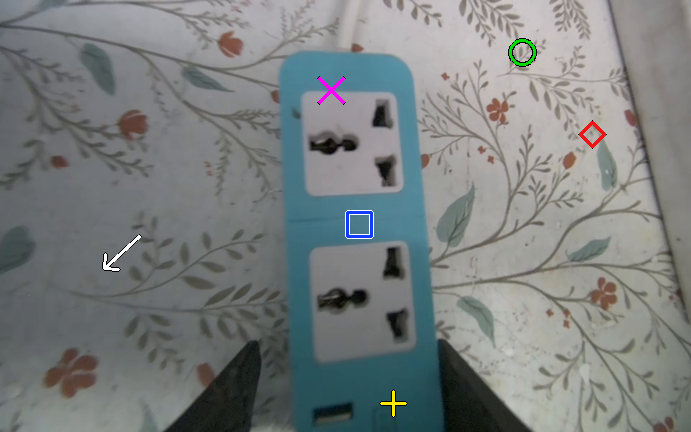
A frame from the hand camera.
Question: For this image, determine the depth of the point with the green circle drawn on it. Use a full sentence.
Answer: In this image, the depth of the point with the green circle drawn on it is roughly 134 mm.

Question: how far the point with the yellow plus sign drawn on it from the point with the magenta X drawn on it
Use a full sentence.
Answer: From the point with the yellow plus sign drawn on it to the point with the magenta X drawn on it it is 95 mm.

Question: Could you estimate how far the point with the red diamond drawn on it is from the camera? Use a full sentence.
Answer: The camera's distance to the point with the red diamond drawn on it comes out to 136 mm.

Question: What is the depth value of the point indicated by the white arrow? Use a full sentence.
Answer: The point indicated by the white arrow has a depth from the camera of 97 mm.

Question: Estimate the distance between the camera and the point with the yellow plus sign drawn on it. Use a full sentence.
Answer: The distance between the lens and the point with the yellow plus sign drawn on it is 75 mm.

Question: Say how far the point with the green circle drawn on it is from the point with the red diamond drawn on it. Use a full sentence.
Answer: Between the point with the green circle drawn on it and the point with the red diamond drawn on it, the distance is 58 mm.

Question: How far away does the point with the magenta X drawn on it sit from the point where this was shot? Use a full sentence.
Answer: The distance between the lens and the point with the magenta X drawn on it is 81 mm.

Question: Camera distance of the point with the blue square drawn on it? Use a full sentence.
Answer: Seen from the camera, the point with the blue square drawn on it lies at a depth of 78 mm.

